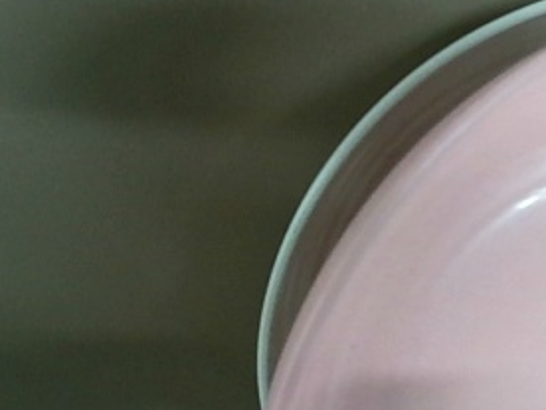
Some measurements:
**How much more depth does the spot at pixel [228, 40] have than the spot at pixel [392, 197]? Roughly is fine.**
approximately 0.06 m

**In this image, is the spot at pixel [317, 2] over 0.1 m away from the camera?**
yes

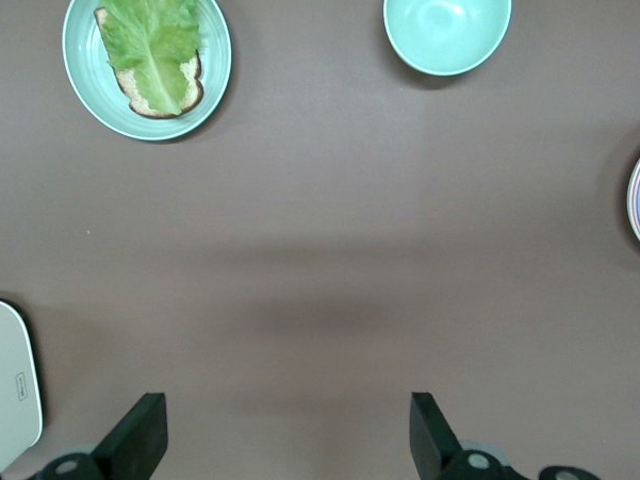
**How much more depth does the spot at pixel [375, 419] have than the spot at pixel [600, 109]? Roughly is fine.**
approximately 0.08 m

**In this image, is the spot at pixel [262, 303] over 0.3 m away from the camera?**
yes

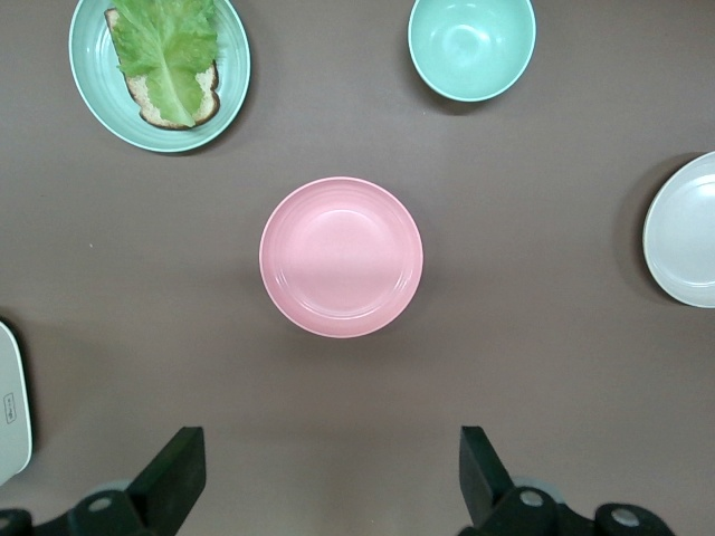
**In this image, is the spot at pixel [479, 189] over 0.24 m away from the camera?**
yes

